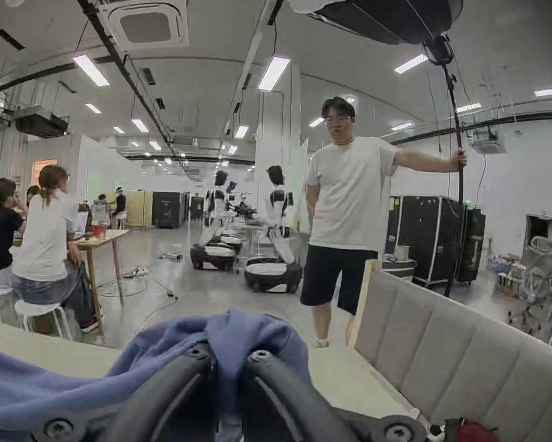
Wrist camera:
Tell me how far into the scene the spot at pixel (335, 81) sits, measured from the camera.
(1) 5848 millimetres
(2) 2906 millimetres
(1)
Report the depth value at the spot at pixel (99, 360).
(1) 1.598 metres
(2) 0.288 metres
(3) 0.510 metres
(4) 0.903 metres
(3)
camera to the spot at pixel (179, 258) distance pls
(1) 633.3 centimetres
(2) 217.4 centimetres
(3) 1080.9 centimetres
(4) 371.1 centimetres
(4)
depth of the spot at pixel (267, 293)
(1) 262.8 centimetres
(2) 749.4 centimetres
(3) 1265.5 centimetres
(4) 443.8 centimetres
(1)
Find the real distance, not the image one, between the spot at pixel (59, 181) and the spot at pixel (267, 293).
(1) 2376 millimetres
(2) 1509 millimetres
(1)
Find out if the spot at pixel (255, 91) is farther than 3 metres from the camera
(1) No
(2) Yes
(2)
